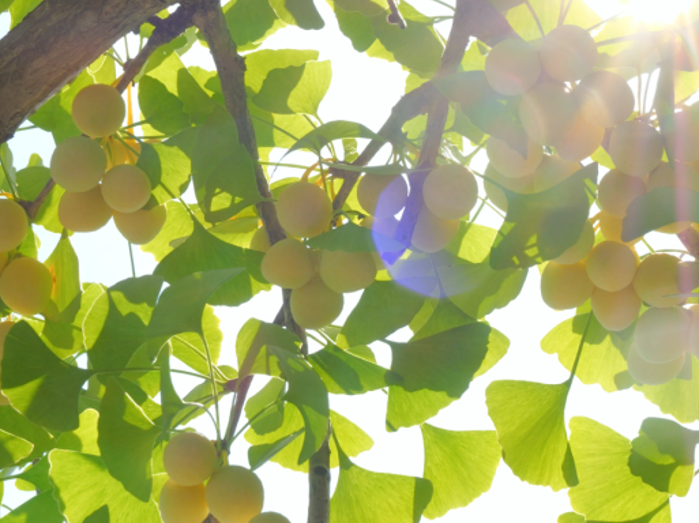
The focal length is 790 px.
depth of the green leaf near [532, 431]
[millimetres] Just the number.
342
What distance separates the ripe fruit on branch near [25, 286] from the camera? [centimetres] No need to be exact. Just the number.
35
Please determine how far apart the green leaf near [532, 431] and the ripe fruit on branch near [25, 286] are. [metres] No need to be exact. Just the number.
0.23
